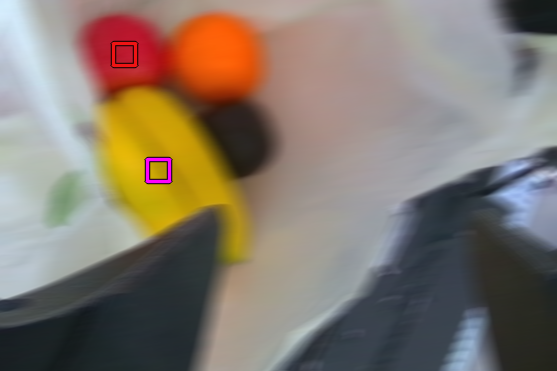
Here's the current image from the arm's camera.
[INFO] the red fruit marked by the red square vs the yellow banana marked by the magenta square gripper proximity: the yellow banana
